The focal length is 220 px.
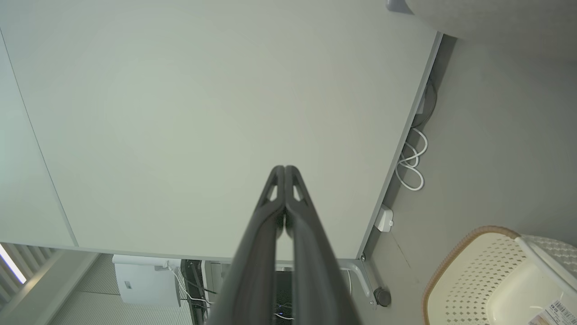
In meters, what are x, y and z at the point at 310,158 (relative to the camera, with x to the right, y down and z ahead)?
(0.077, -0.008, 0.722)

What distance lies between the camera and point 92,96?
0.595 meters

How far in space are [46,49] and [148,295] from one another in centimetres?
113.5

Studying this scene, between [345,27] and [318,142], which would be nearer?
[345,27]

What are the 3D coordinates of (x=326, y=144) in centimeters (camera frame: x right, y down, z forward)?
(12.5, -5.2, 70.2)

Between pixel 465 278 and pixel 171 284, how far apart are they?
118.6 cm

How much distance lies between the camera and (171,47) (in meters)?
0.555

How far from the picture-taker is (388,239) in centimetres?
86.9

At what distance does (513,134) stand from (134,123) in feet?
3.103

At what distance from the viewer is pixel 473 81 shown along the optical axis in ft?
1.780

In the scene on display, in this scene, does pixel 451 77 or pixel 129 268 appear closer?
pixel 451 77

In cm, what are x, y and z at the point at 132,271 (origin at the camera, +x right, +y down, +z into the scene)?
(-72.7, 52.3, 100.7)

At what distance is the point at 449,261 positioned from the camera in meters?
0.398

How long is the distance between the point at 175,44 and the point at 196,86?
0.112 m

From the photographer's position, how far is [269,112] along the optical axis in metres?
0.646

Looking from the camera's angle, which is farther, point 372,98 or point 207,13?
point 372,98

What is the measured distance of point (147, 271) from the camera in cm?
101.4

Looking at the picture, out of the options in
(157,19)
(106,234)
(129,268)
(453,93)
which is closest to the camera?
(157,19)

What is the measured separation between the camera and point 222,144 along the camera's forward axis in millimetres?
684

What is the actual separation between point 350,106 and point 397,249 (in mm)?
559

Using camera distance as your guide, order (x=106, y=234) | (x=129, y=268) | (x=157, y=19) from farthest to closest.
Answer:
1. (x=129, y=268)
2. (x=106, y=234)
3. (x=157, y=19)

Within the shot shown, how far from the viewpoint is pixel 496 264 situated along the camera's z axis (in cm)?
39.0

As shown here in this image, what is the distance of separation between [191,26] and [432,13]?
0.519m
